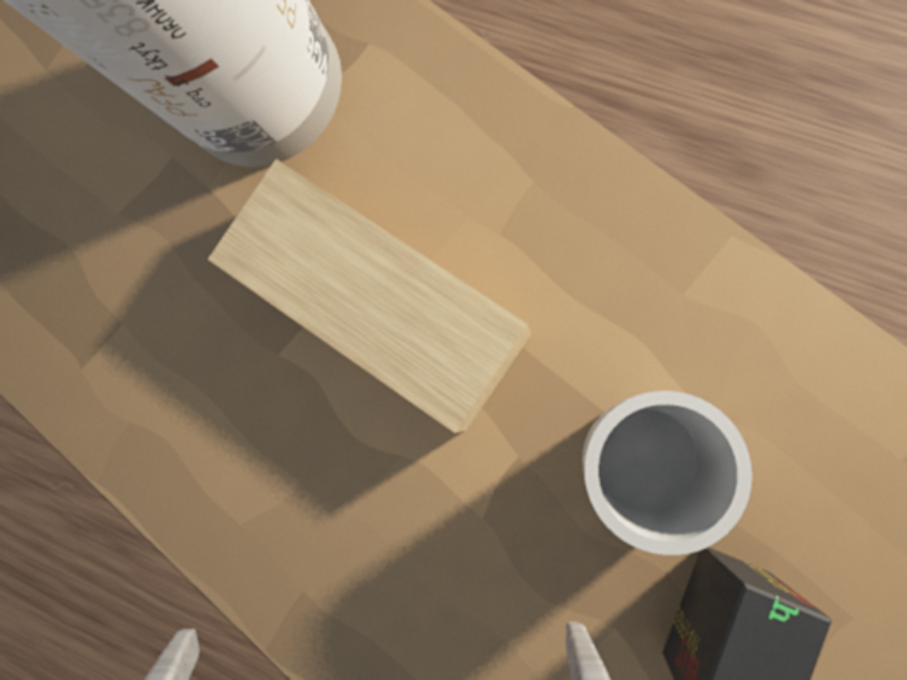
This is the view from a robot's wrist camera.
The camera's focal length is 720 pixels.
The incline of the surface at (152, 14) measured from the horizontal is 90 deg.
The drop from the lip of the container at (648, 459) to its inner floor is 46 mm.
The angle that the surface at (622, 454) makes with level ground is 0 deg.
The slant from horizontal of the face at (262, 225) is 0 deg.
